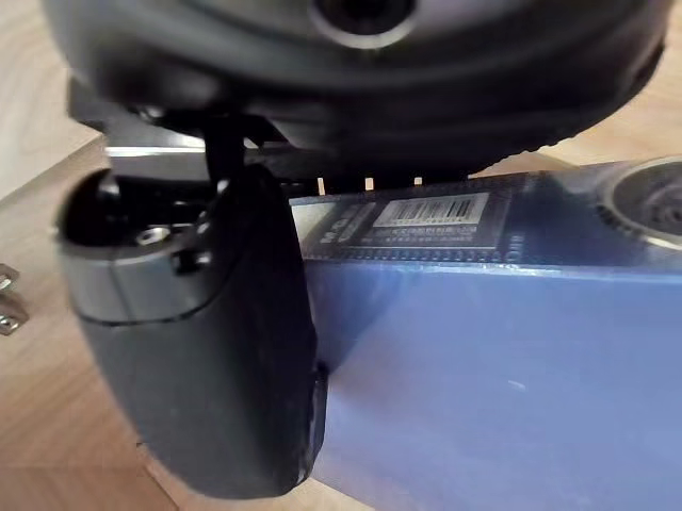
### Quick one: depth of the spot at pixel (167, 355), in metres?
I'd estimate 0.055 m.

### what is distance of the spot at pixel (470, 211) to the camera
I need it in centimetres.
That's 8.0 cm.

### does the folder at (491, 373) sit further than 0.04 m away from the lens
Yes

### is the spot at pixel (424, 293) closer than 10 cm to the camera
Yes

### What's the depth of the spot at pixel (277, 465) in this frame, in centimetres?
The depth is 7.4 cm.

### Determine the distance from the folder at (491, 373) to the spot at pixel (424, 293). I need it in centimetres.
About 2.6 cm.

